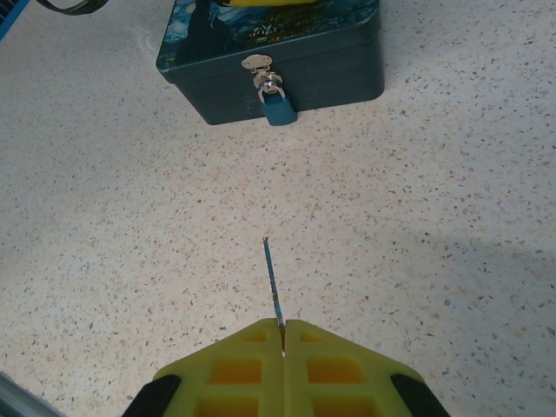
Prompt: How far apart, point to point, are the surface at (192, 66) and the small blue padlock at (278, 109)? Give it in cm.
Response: 7.4

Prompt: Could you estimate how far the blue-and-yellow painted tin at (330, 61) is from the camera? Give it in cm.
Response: 24.5

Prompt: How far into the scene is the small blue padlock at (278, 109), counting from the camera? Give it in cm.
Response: 28.2

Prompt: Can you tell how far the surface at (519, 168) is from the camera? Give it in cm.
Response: 21.6

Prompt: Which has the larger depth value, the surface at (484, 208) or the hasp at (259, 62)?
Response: hasp at (259, 62)

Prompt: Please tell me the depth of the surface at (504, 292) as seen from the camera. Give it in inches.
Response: 7.6

